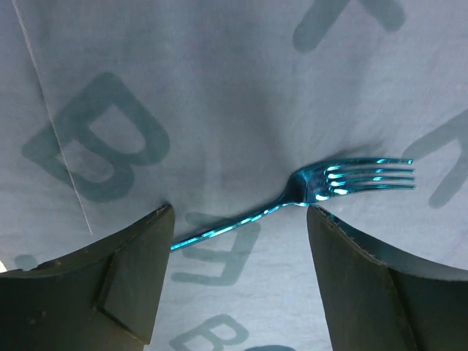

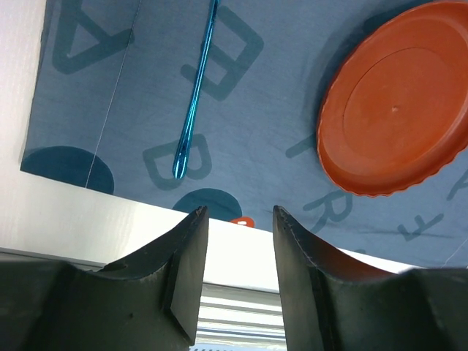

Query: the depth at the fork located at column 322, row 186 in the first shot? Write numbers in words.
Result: One hundred forty-five millimetres.
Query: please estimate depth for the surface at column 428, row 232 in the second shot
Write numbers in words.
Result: Three hundred seventy-four millimetres.
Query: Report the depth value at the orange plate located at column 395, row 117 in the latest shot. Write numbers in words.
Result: Two hundred sixty-nine millimetres.
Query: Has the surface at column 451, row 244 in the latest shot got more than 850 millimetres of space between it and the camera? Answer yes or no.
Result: No.
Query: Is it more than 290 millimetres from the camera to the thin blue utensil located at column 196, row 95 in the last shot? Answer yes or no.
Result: No.
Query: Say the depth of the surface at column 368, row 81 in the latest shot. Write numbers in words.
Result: Two hundred forty-four millimetres.
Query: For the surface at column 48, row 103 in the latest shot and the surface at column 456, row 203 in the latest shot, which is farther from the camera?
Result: The surface at column 456, row 203 in the latest shot.
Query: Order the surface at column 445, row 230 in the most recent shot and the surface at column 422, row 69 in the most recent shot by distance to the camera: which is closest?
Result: The surface at column 422, row 69 in the most recent shot.
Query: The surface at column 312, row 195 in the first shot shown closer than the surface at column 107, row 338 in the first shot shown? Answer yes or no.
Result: No.
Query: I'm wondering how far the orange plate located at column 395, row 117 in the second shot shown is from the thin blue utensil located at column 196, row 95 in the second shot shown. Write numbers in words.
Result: One hundred eighty-seven millimetres.
